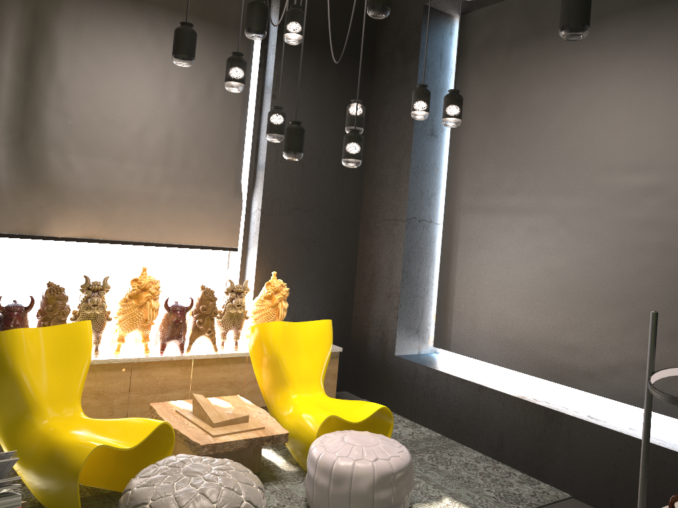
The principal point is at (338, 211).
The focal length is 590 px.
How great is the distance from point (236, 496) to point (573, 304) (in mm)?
2830

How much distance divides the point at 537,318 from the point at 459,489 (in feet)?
4.89

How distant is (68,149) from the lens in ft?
14.7

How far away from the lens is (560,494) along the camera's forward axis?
3725 millimetres

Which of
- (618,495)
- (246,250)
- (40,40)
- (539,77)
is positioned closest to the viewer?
(618,495)

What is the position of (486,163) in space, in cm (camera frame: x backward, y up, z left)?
(-512, 42, -129)

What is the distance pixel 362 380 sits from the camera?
557 cm

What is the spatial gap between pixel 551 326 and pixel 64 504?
339cm

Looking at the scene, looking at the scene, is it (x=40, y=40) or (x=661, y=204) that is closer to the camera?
(x=661, y=204)

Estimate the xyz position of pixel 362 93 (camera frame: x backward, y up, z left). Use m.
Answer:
(-5.82, 1.17, -0.23)

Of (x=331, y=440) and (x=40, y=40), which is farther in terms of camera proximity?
(x=40, y=40)

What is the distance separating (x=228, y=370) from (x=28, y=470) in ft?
5.95

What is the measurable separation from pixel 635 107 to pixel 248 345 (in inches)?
126

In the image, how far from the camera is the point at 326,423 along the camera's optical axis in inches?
167

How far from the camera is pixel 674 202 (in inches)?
149

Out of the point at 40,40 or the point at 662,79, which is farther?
the point at 40,40

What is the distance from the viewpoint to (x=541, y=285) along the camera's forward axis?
4541mm

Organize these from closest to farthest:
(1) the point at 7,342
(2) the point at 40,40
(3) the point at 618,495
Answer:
(1) the point at 7,342 < (3) the point at 618,495 < (2) the point at 40,40

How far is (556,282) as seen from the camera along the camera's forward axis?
4439mm

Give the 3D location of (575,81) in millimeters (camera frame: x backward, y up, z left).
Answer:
(-4467, 997, -1800)

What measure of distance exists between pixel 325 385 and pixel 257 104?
8.58 feet

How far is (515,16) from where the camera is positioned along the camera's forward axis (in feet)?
16.4

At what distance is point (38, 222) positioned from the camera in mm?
4400
